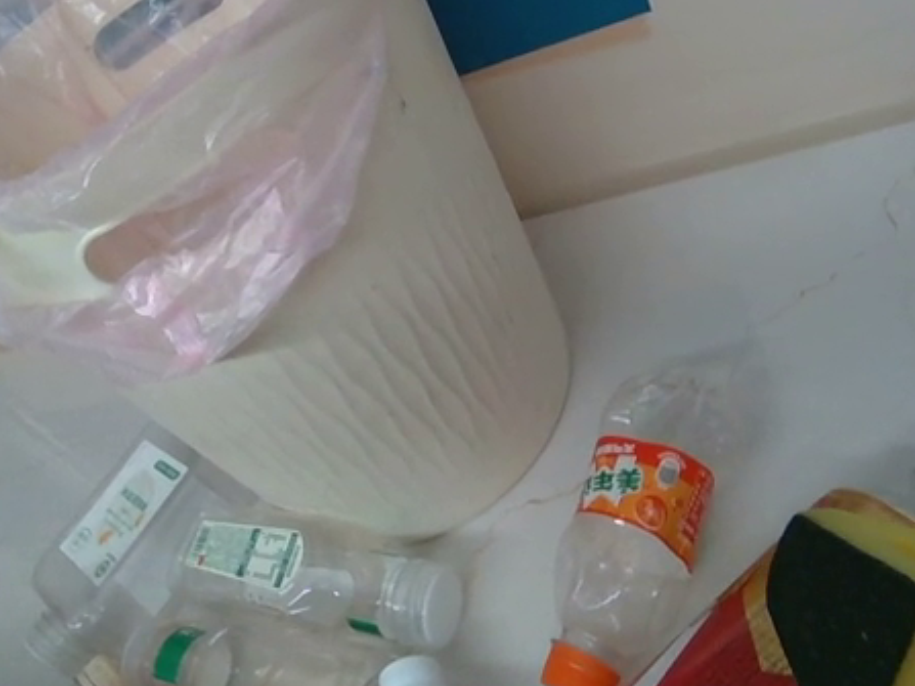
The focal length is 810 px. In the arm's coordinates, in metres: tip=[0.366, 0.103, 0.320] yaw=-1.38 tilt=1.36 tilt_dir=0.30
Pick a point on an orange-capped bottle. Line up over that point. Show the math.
Orange-capped bottle: pixel (637, 525)
Spot straight below the gripper: below the picture
Offset right in the picture: about -0.004 m
Offset up in the picture: about 0.138 m
Picture right, in the arm's axes = (cos(yaw), sin(yaw)) = (cos(-1.38), sin(-1.38)) = (0.190, -0.982)
Picture up, in the arm's axes = (-sin(yaw), cos(yaw)) = (0.982, 0.190)
Move = offset right * picture right + offset up * picture up = -0.004 * (0.190, -0.982) + 0.138 * (0.982, 0.190) = (0.135, 0.030) m
New position = tip + move = (0.366, 0.103) + (0.135, 0.030) = (0.501, 0.133) m
Length of the move = sqrt(0.135^2 + 0.030^2) = 0.138 m
Lined up already (within 0.02 m)? 0.138 >= 0.02, so no
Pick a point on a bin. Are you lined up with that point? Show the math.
Bin: pixel (308, 236)
Spot straight below the gripper: below the picture
Offset right in the picture: about -0.061 m
Offset up in the picture: about 0.166 m
Picture right, in the arm's axes = (cos(yaw), sin(yaw)) = (cos(-1.38), sin(-1.38)) = (0.190, -0.982)
Picture up, in the arm's axes = (-sin(yaw), cos(yaw)) = (0.982, 0.190)
Move = offset right * picture right + offset up * picture up = -0.061 * (0.190, -0.982) + 0.166 * (0.982, 0.190) = (0.151, 0.091) m
New position = tip + move = (0.366, 0.103) + (0.151, 0.091) = (0.517, 0.194) m
Length of the move = sqrt(0.151^2 + 0.091^2) = 0.176 m
Lined up (within 0.02 m)? 0.176 >= 0.02, so no
